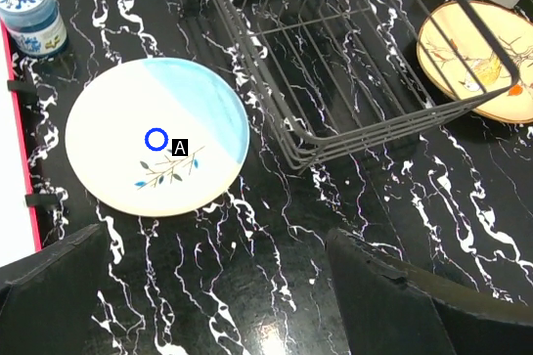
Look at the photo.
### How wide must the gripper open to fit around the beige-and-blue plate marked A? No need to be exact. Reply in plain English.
Approximately 8 in.

